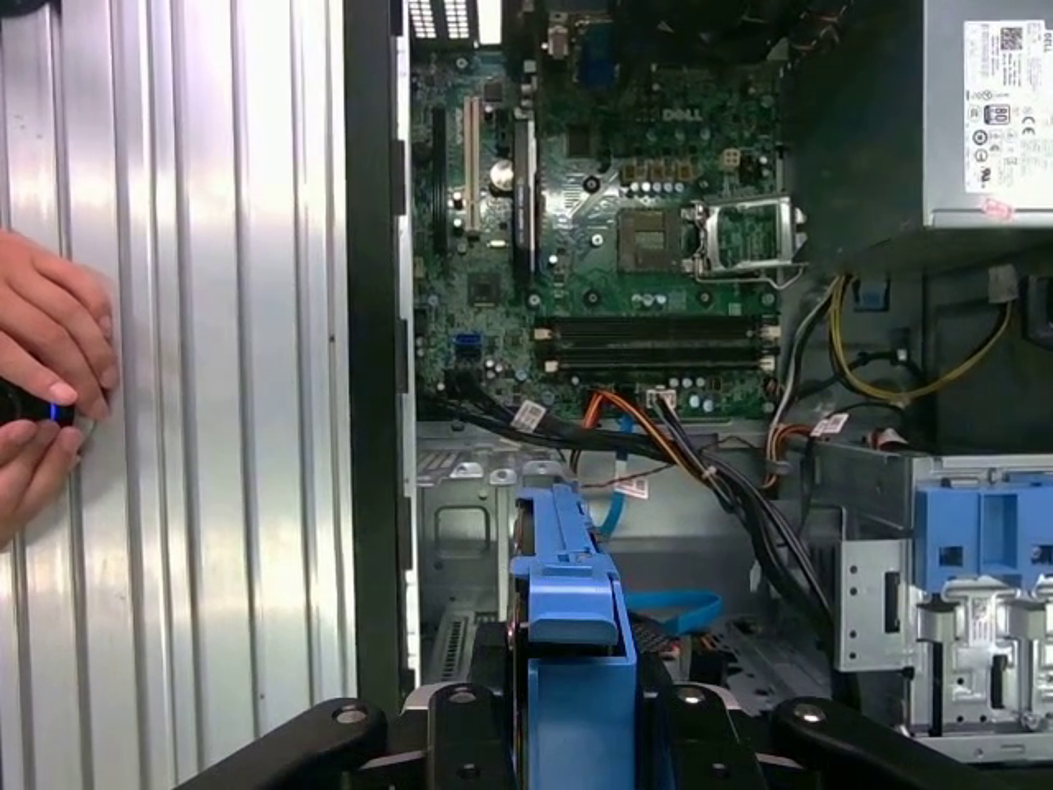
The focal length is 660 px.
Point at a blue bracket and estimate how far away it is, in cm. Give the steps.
Position in the image: (579, 682)
Opposite edges: (529, 641), (629, 634)
Size in the image = √((629 - 529)² + (641 - 634)²) = 100 px
Physical size ≈ 2.1 cm
Depth = focal length × physical size / size in the image = 660 × 2.1 / 100 = 13.9 cm
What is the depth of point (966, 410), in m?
0.40
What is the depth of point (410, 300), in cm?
28.1
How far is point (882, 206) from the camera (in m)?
0.33
